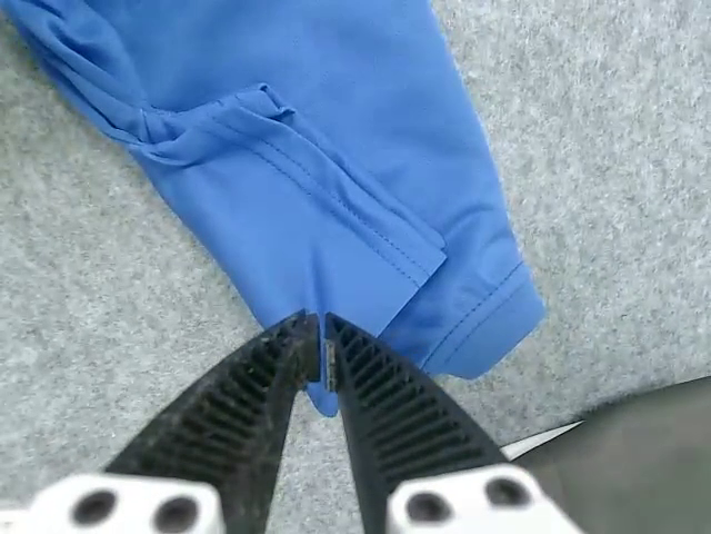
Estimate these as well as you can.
how far away is point (188, 313) from the camera in this shot
Answer:
21.8 centimetres.
Which is further off, point (384, 381) or point (646, 183)?
Answer:
Point (646, 183).
Give me the depth of point (349, 126).
Answer:
20.6 centimetres.
Along the viewing direction, how far away is point (684, 259)?
Answer:
26.4 centimetres.
Length of the straight line joining point (684, 259) and point (138, 394)?
Answer:
27.7 centimetres.
If I'm looking through this camera, how far away is point (138, 394)?
Answer:
22.2 centimetres.
Guess how far point (33, 355) is from the lens.
Answer:
20.7 centimetres.
